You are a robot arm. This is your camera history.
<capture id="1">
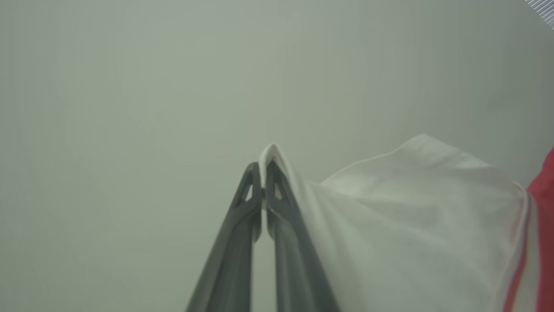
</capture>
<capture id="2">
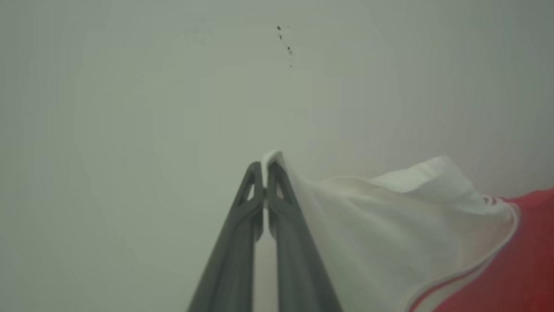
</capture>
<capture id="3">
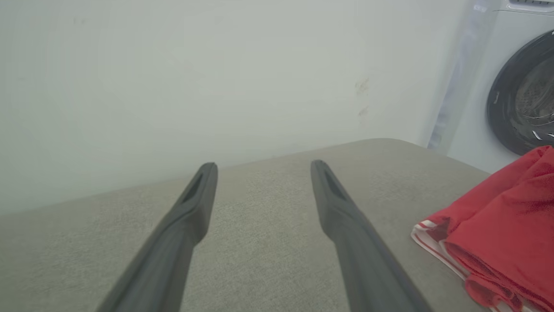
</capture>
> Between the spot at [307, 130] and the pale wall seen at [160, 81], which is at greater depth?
Probably the spot at [307, 130].
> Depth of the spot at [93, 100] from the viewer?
The spot at [93, 100] sits about 436 mm away.
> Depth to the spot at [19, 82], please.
Somewhere near 375 mm.
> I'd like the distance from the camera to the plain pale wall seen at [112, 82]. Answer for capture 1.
The plain pale wall seen at [112, 82] sits about 416 mm away.
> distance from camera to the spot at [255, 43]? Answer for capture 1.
Its depth is about 431 mm.
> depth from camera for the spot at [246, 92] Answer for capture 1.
428 mm from the camera.
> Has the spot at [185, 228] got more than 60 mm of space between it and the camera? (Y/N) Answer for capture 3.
Y
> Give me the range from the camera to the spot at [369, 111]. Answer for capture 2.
Close to 352 mm.
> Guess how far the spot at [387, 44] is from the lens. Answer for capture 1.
About 433 mm.
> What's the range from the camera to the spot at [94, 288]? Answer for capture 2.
Approximately 235 mm.
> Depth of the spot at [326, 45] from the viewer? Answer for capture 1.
About 435 mm from the camera.
